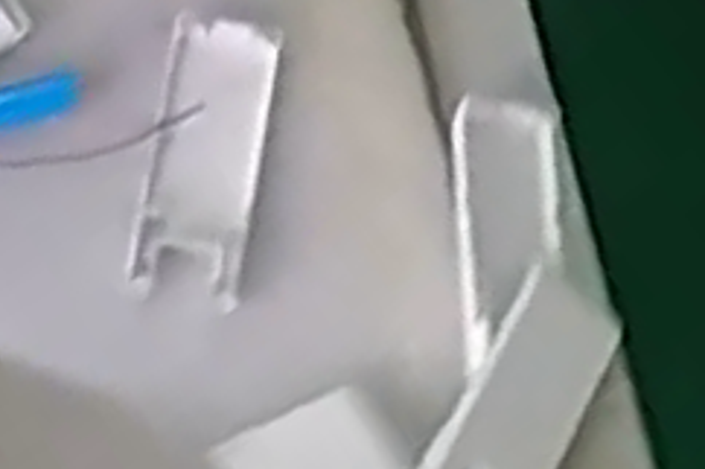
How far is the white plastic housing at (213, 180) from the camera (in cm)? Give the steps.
Opposite edges: (201, 20), (150, 296)
Physical span ≈ 9.8 cm
Apparent span = √((201 - 150)² + (296 - 20)²) = 281 px
Focal length ≈ 1750 px
Distance = focal length × physical span / apparent span = 1750 × 9.8 / 281 = 61.0 cm
